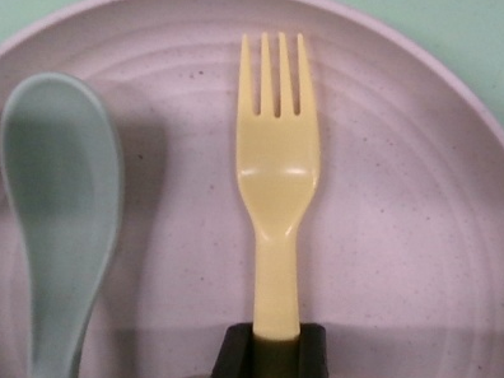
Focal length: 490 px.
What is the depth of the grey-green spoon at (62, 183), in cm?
13.9
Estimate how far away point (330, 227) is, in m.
0.157
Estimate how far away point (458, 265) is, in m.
0.157
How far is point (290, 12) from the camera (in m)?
0.134
